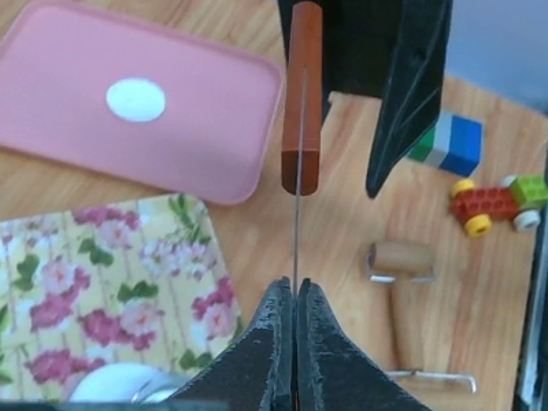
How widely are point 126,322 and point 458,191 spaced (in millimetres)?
382

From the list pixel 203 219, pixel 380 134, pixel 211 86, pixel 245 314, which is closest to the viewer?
pixel 380 134

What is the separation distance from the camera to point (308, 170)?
8.43 inches

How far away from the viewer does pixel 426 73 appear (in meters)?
0.321

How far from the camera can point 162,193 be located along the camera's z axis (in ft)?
1.988

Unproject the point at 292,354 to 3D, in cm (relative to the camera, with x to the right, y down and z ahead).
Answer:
(0.3, 2.5, 9.8)

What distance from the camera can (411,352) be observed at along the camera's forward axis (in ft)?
1.773

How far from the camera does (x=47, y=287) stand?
52.5cm

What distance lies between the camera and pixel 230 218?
60.3 cm

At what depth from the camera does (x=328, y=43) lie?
34.8cm

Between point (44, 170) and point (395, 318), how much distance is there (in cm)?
37.2

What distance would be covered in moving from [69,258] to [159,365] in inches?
5.13

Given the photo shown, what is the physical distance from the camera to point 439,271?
0.614 meters

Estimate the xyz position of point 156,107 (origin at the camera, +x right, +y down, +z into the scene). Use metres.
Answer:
(-0.128, -0.107, 0.660)

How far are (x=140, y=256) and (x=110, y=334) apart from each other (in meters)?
0.080

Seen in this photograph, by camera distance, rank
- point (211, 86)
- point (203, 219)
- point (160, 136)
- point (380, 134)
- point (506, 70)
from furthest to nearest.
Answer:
point (506, 70), point (211, 86), point (160, 136), point (203, 219), point (380, 134)

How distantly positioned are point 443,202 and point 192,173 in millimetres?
282

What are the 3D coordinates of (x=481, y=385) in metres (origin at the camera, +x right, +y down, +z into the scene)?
(0.199, 0.173, 0.553)

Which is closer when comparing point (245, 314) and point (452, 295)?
point (245, 314)

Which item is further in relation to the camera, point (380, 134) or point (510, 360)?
point (510, 360)

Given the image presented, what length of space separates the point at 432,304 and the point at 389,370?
8.9 centimetres

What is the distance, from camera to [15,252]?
1.765ft
